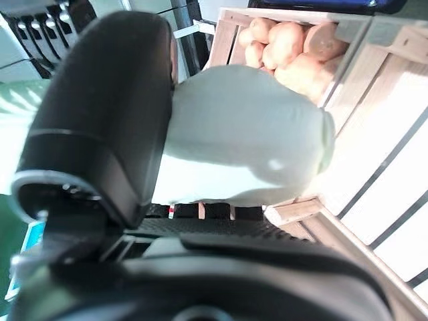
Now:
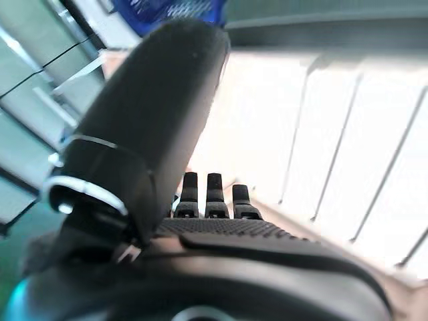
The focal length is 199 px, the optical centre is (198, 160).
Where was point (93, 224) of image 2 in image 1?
on the gripper
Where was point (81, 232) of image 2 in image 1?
on the gripper
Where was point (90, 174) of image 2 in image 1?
on the gripper
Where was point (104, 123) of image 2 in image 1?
on the gripper
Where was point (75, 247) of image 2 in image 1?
on the gripper
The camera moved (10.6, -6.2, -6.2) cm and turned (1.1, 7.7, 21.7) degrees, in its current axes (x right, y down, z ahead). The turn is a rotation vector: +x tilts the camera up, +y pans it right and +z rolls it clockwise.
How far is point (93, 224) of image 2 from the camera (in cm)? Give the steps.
Same point in image 1: it moves with the camera, so can't triangulate
Depth by eye ≈ 5.2 cm
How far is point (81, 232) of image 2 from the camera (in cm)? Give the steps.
Same point in image 1: it moves with the camera, so can't triangulate
Depth by eye ≈ 5.1 cm
